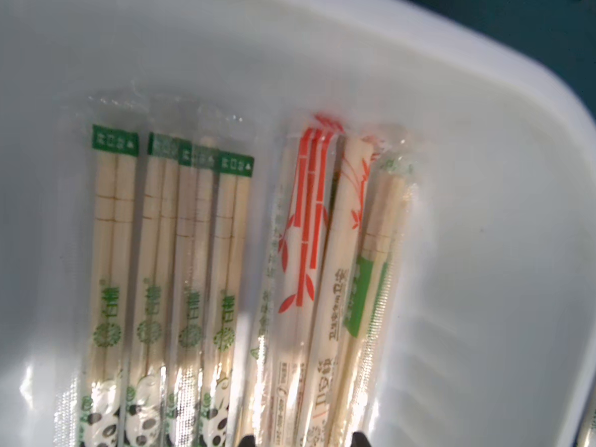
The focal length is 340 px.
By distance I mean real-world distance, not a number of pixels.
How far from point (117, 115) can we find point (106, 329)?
61 mm

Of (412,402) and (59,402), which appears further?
(412,402)

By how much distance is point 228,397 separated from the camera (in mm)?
121

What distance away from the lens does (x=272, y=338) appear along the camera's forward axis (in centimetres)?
11.8

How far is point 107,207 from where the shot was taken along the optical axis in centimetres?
10.1

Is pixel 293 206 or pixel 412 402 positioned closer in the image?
pixel 293 206

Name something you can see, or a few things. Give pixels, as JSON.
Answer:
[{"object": "storage box", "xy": [506, 139]}]

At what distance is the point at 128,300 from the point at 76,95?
0.057m

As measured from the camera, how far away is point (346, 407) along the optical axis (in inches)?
5.10

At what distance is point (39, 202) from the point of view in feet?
0.323

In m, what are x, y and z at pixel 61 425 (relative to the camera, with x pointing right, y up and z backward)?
(-0.078, -0.063, -0.111)

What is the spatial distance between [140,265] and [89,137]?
0.038 metres

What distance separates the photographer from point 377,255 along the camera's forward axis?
0.120m

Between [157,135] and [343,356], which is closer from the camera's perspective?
[157,135]

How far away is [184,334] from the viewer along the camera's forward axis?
11.3 centimetres

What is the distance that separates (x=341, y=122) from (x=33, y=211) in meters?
0.094

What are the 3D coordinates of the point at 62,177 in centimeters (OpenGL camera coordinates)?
(-6.7, 1.2, -9.9)

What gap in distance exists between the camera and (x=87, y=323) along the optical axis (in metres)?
0.107
